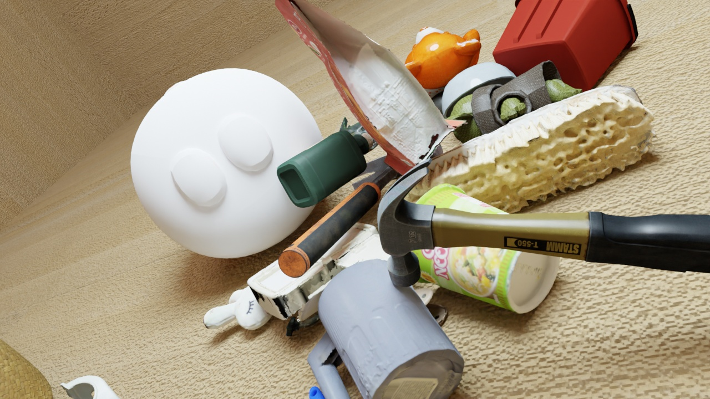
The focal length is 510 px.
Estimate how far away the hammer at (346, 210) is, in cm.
60.2
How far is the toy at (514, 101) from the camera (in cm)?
62.0
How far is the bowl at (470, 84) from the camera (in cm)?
69.1
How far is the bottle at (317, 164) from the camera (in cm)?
63.9
